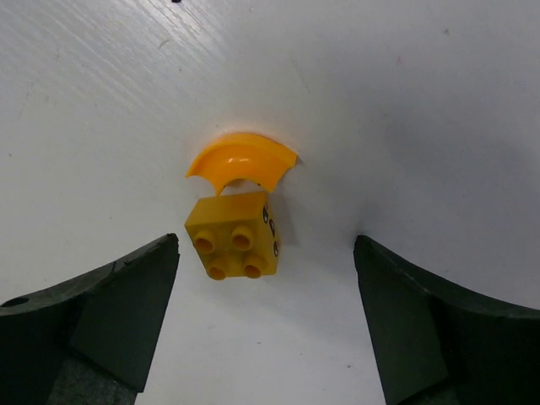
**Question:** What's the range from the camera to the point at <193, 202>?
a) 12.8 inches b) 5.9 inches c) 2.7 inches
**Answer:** b) 5.9 inches

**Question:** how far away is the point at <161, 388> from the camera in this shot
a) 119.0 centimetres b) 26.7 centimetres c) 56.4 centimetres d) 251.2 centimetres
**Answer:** b) 26.7 centimetres

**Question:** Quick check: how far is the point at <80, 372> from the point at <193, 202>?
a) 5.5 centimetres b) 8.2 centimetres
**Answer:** b) 8.2 centimetres

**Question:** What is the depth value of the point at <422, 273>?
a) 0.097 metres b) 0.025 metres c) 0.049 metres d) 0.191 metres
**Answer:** a) 0.097 metres

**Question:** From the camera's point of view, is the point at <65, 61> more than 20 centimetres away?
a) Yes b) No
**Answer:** b) No

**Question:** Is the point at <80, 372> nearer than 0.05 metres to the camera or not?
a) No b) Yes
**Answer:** a) No

